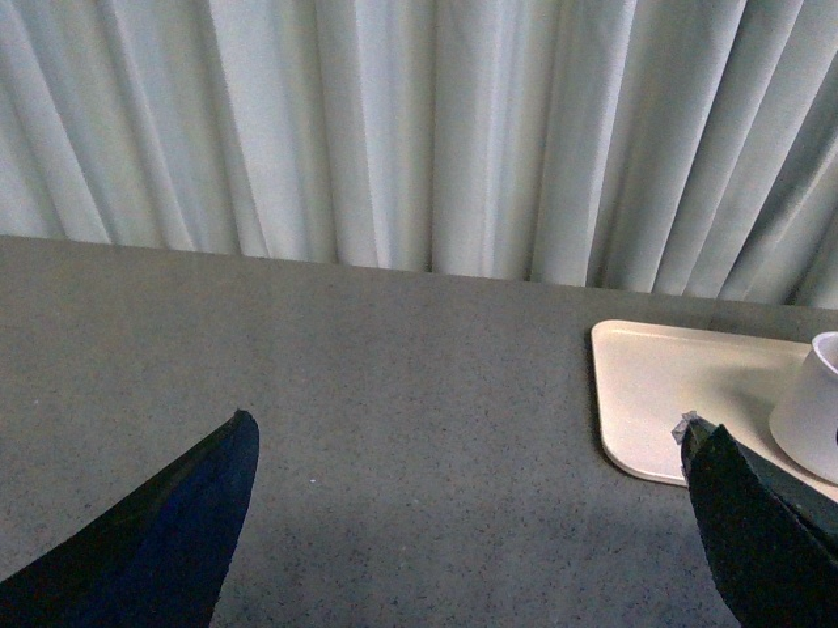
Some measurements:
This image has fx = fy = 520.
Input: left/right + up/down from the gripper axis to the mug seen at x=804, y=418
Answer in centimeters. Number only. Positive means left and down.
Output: -27.9, 18.5
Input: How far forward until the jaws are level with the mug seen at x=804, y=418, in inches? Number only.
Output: 8.7
